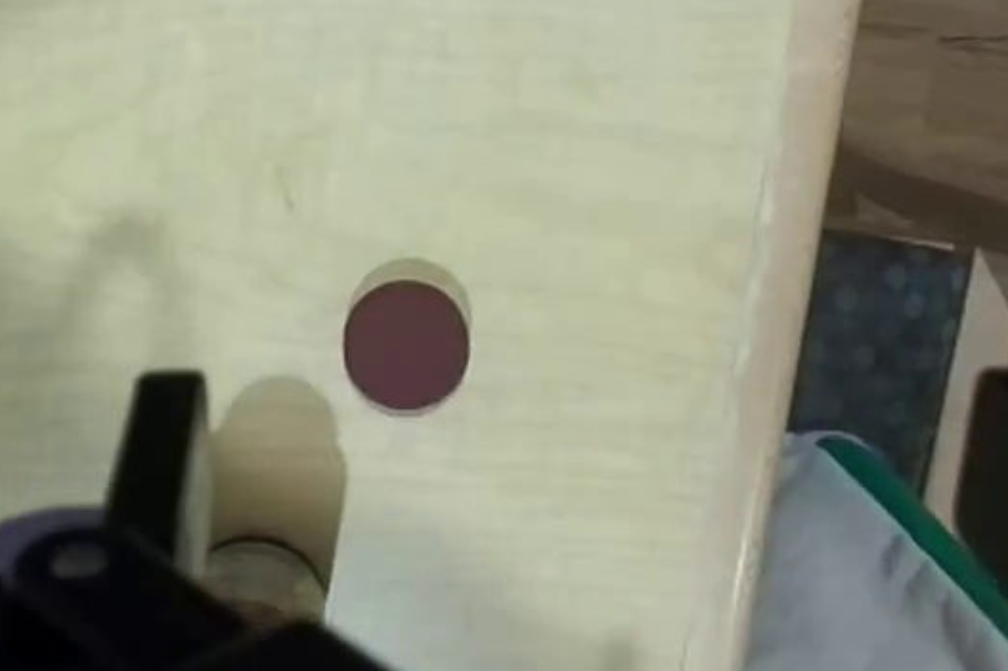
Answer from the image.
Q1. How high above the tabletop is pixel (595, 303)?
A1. around 0.0 inches

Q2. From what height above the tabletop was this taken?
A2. around 17.2 inches

